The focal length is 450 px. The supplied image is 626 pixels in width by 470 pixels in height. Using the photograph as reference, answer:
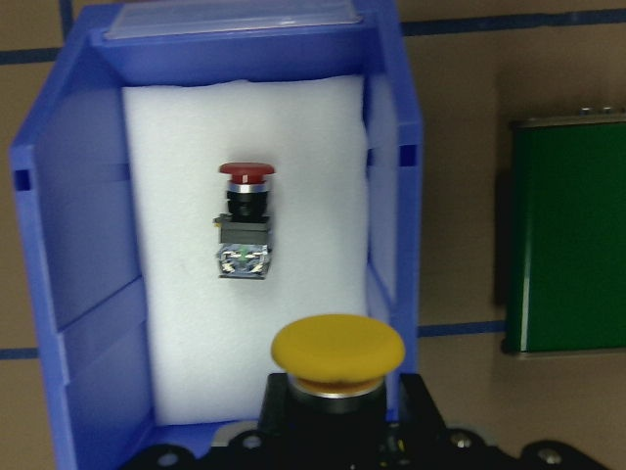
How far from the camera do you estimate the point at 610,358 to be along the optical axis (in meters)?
0.389

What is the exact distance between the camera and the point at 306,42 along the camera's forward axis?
287 millimetres

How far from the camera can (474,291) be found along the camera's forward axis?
37.7 cm

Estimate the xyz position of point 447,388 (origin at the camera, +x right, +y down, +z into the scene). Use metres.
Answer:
(0.114, 0.131, 0.392)

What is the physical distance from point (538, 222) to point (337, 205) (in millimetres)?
136

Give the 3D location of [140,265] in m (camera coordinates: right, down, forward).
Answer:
(-0.132, 0.022, 0.341)

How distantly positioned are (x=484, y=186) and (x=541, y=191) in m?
0.069

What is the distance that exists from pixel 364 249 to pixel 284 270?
0.063 meters

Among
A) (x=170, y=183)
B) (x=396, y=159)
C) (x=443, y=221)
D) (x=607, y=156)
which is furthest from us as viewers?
(x=443, y=221)

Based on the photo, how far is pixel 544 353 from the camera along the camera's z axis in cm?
31.3

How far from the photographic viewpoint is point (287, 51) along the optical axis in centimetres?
29.3

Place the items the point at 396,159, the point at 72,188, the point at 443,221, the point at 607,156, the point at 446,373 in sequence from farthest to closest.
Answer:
the point at 446,373 > the point at 443,221 > the point at 607,156 > the point at 72,188 > the point at 396,159

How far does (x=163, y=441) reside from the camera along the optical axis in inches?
13.62

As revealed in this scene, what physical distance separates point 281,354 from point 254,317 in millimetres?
221

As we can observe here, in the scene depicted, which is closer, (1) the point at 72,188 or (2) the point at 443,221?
(1) the point at 72,188

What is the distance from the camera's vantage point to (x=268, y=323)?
0.350 meters

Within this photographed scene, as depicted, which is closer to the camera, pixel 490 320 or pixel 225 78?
pixel 225 78

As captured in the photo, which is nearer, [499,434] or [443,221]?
[443,221]

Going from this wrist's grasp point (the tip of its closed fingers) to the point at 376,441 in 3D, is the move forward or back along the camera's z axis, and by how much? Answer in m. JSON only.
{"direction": "back", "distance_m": 0.030}

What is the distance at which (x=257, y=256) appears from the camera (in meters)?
0.312

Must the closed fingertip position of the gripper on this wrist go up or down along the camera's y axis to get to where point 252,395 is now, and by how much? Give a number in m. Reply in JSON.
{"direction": "down", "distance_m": 0.068}

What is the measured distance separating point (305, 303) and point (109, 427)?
154 mm

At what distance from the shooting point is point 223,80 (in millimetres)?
319

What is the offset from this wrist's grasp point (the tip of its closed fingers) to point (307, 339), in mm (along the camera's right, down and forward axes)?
(-15, -27, -24)

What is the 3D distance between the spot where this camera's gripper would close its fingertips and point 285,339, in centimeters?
4.1

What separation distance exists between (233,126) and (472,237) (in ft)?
0.681

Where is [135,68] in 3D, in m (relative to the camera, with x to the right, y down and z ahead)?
(-0.121, -0.113, 0.303)
